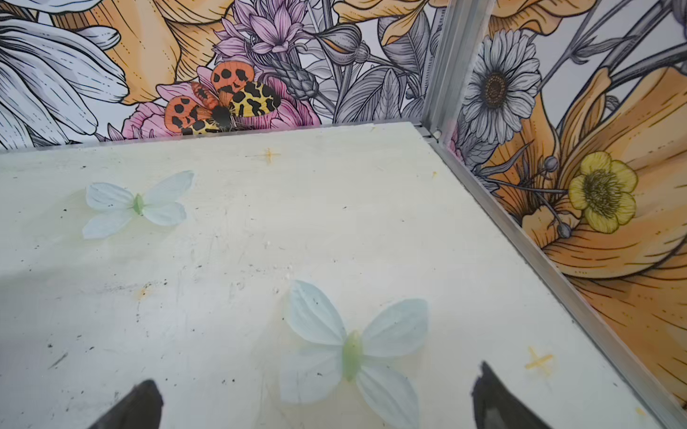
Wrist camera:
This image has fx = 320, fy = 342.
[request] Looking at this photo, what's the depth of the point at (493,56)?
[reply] roughly 40cm
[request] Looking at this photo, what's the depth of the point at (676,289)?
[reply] roughly 25cm
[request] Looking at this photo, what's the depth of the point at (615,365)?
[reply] roughly 23cm
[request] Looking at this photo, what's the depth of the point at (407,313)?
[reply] roughly 24cm
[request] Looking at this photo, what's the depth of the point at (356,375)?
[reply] roughly 20cm
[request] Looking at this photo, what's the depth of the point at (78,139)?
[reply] roughly 39cm
